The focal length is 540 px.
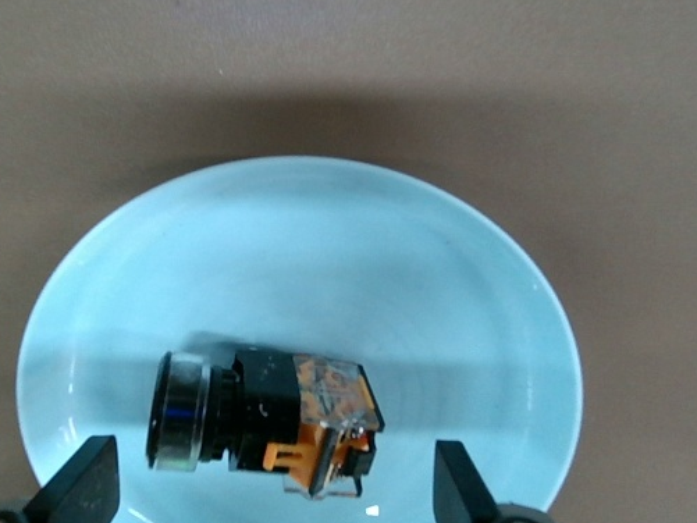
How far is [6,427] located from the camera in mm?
192

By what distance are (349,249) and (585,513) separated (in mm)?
151

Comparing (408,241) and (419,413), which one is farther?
(419,413)

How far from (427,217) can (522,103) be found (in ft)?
0.143

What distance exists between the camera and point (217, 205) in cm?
16.2

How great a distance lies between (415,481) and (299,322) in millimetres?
83

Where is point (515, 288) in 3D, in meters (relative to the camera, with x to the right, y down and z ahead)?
(0.054, 0.009, 0.177)

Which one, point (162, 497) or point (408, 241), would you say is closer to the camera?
point (408, 241)

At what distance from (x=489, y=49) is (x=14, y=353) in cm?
18.5

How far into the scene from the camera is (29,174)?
160mm

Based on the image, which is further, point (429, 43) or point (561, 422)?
point (561, 422)

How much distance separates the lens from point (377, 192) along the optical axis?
0.164 meters

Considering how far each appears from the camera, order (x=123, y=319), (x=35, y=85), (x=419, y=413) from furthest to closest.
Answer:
(x=419, y=413) → (x=123, y=319) → (x=35, y=85)

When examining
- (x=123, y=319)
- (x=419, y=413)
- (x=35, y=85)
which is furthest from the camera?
(x=419, y=413)

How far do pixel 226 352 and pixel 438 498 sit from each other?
8.4 centimetres

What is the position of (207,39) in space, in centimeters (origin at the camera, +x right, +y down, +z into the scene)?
(-4.0, -6.3, 15.0)

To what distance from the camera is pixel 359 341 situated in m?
0.188

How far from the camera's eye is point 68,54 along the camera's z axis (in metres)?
0.148

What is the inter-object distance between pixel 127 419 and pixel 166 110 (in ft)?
0.359

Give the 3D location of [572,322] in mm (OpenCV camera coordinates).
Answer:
(78, 21, 192)

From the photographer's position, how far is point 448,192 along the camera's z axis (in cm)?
17.2

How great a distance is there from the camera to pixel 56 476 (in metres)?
0.122

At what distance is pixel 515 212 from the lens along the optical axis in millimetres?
175
